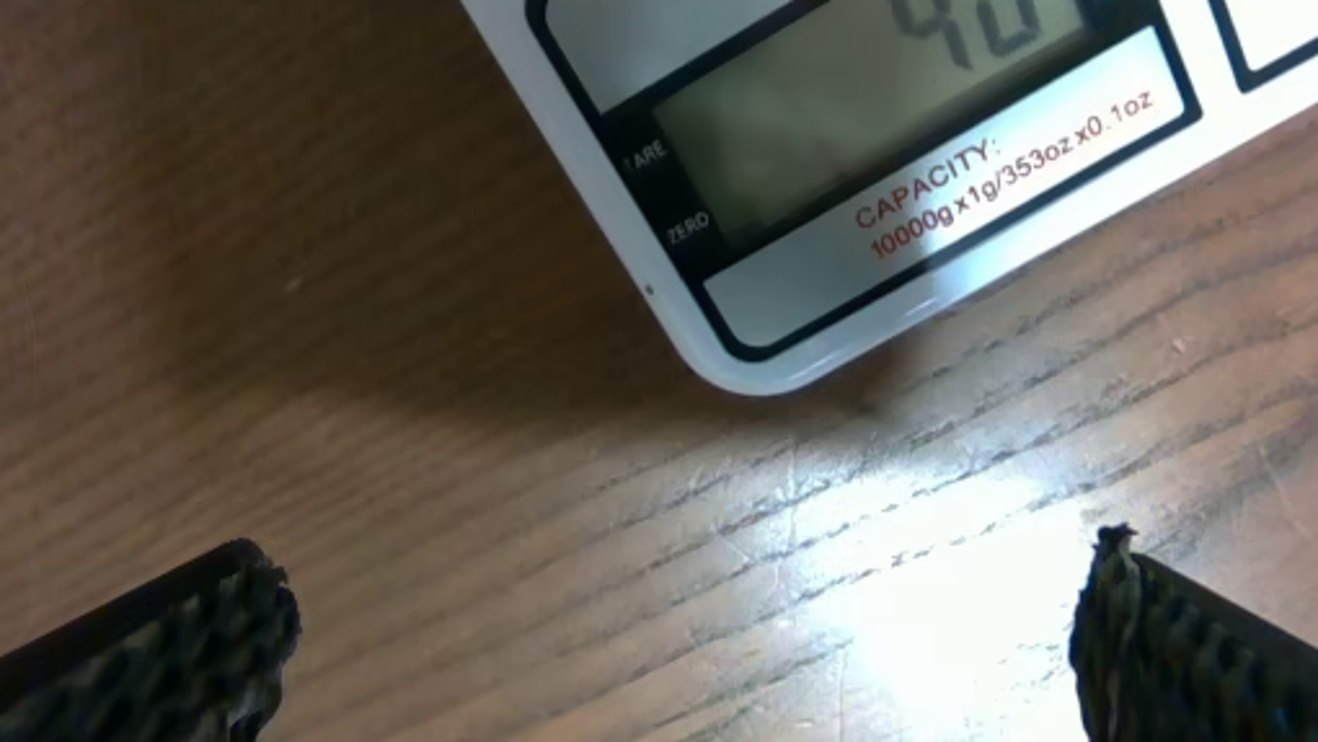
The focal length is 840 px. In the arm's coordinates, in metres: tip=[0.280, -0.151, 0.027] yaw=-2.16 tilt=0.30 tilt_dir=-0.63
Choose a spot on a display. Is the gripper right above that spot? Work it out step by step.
Display: at (957, 19)
Spot straight below the gripper: (677, 479)
Offset right in the image ≈ 0.033 m
Offset up in the image ≈ 0.067 m
Image right, in the arm's axes = (cos(yaw), sin(yaw)) = (cos(-2.16), sin(-2.16)) = (-0.556, -0.831)
Image up, in the arm's axes = (-sin(yaw), cos(yaw)) = (0.831, -0.556)
Move = offset right × image right + offset up × image up = 0.033 × (-0.556, -0.831) + 0.067 × (0.831, -0.556) = (0.037, -0.065) m
New position = tip + move = (0.280, -0.151) + (0.037, -0.065) = (0.317, -0.216) m
Length of the move = √(0.037² + (-0.065)²) = 0.075 m
Lined up (within 0.02 m)? 0.075 ≥ 0.02, so no
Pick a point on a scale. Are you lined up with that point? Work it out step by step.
Scale: at (872, 50)
Spot straight below the gripper: (677, 479)
Offset right in the image ≈ 0.023 m
Offset up in the image ≈ 0.063 m
Image right, in the arm's axes = (cos(yaw), sin(yaw)) = (cos(-2.16), sin(-2.16)) = (-0.556, -0.831)
Image up, in the arm's axes = (-sin(yaw), cos(yaw)) = (0.831, -0.556)
Move = offset right × image right + offset up × image up = 0.023 × (-0.556, -0.831) + 0.063 × (0.831, -0.556) = (0.040, -0.054) m
New position = tip + move = (0.280, -0.151) + (0.040, -0.054) = (0.320, -0.205) m
Length of the move = √(0.040² + (-0.054)²) = 0.067 m
Lined up (within 0.02 m)? 0.067 ≥ 0.02, so no
